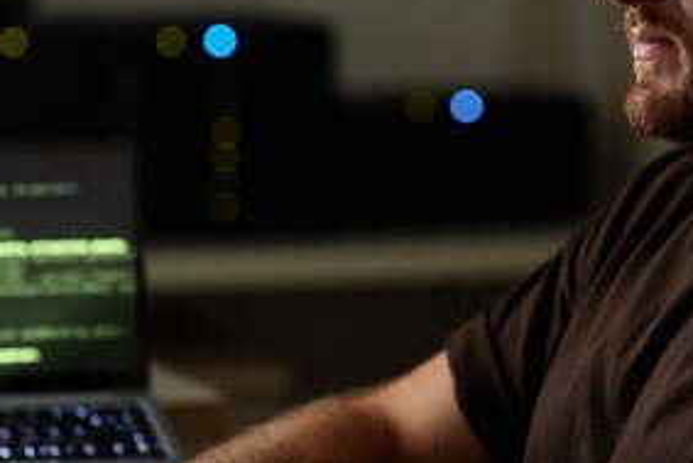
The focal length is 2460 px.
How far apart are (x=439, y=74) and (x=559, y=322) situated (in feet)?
7.98

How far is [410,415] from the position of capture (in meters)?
2.03

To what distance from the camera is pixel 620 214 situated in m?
1.94

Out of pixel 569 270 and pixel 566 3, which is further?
pixel 566 3

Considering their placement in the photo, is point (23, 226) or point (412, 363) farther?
point (412, 363)

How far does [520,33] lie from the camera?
439cm

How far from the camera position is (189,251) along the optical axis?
3730 millimetres

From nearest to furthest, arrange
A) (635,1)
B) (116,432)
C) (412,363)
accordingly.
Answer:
(635,1) → (116,432) → (412,363)

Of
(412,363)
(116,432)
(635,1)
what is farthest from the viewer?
(412,363)

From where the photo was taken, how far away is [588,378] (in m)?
1.81

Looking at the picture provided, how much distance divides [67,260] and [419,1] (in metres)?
2.31

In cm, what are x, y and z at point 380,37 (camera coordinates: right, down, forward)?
(6, -34, 436)

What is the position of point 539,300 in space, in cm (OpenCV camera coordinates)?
(16, 6, 198)

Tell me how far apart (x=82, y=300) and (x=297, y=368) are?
6.96 ft

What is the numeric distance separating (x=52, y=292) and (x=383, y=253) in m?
1.65

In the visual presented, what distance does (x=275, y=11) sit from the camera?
4.22 m

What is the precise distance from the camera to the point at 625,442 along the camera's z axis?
1.69 metres

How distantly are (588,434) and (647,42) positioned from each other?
286 mm

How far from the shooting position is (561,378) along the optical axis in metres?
1.86

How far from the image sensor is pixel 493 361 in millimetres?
1988

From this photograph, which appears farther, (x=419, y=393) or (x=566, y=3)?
(x=566, y=3)

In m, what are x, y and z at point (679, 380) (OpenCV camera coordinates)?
(0.23, 0.10, 1.65)

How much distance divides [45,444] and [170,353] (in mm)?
1720
